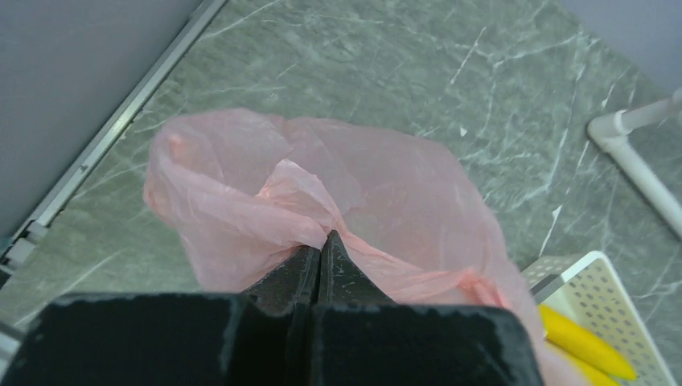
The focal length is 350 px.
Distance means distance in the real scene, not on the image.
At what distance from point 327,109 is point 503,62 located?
266mm

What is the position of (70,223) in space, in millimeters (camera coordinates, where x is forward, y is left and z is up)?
(336, 264, -27)

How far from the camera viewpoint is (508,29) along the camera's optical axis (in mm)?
489

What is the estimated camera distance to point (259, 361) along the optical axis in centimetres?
4.5

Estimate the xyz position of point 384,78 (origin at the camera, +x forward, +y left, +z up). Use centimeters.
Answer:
(43.4, -5.6, 14.6)

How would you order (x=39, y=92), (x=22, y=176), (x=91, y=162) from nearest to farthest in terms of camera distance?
(x=39, y=92) → (x=22, y=176) → (x=91, y=162)

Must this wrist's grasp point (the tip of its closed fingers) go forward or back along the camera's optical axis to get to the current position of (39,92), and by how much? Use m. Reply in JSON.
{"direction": "forward", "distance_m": 0.132}

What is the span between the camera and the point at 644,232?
514 mm

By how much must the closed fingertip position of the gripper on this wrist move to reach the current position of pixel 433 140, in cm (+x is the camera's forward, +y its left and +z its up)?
(29.1, -12.4, 8.7)

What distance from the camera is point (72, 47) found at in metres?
0.284

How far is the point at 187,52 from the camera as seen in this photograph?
380mm

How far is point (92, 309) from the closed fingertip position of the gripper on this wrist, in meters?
0.118

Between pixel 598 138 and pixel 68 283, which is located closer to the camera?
pixel 68 283

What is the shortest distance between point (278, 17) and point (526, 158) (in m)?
0.372

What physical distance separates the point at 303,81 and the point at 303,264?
0.344 meters

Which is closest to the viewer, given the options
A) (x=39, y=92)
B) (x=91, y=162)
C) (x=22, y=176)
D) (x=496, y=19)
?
(x=39, y=92)

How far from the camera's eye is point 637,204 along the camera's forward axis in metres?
0.516

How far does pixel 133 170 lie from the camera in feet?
1.160

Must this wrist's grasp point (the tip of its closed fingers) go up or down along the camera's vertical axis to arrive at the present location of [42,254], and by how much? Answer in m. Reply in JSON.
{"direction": "down", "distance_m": 0.039}

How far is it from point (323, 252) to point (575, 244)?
49.9 centimetres

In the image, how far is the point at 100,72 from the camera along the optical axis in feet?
1.077

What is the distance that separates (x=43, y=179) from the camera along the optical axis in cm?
33.4

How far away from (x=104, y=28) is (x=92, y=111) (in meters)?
0.087

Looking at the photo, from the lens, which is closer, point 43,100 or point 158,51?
point 43,100

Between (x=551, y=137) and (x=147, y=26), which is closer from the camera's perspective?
(x=147, y=26)

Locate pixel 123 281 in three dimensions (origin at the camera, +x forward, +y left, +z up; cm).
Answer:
(34.2, 21.5, -8.5)

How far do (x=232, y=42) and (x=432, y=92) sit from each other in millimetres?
252
